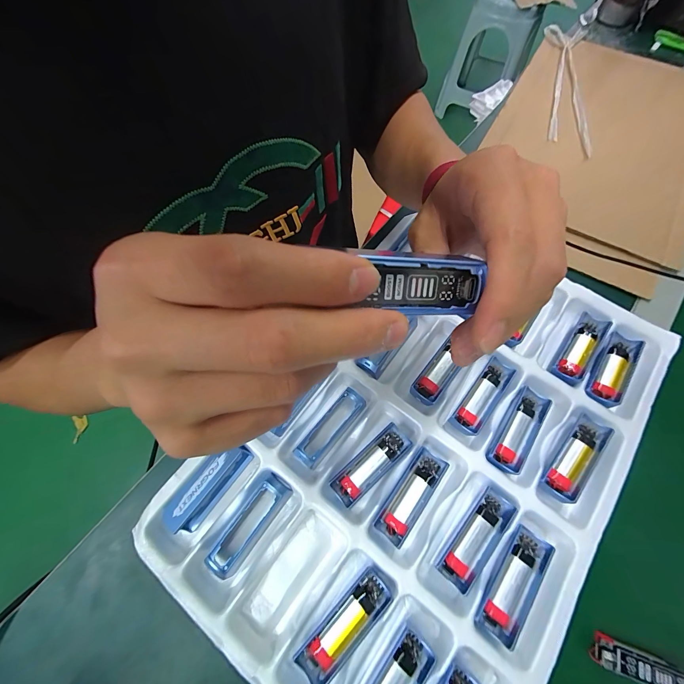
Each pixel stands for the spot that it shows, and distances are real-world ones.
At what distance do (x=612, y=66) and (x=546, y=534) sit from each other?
753 millimetres

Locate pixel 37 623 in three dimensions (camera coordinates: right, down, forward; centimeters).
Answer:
(-24.5, 22.6, 24.4)

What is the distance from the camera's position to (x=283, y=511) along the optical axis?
0.896ft

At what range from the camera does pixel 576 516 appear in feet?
0.87

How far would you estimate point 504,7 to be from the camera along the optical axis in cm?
122.0

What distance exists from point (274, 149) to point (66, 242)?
0.27 metres

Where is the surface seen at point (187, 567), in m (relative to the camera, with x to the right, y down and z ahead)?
(-0.123, 0.180, 0.241)

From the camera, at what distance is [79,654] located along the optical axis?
0.24 metres

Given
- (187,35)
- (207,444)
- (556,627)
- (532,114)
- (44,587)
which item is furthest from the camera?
(532,114)

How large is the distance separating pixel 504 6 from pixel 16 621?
2063mm

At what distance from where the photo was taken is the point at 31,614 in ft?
0.81

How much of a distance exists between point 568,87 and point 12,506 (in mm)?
904

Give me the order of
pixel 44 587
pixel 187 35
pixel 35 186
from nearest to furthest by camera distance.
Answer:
pixel 44 587
pixel 35 186
pixel 187 35

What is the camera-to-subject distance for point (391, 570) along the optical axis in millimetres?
240

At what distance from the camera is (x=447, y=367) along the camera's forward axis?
30.7 centimetres

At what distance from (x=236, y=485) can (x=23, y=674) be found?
0.632 feet

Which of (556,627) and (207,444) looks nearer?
(207,444)

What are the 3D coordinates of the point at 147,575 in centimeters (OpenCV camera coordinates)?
(-16.3, 19.5, 25.3)

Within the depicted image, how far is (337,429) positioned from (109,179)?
413mm

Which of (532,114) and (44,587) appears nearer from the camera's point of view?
(44,587)

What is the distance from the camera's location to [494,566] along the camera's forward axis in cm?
24.3

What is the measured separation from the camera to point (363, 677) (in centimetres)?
22.2

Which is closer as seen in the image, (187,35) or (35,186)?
(35,186)
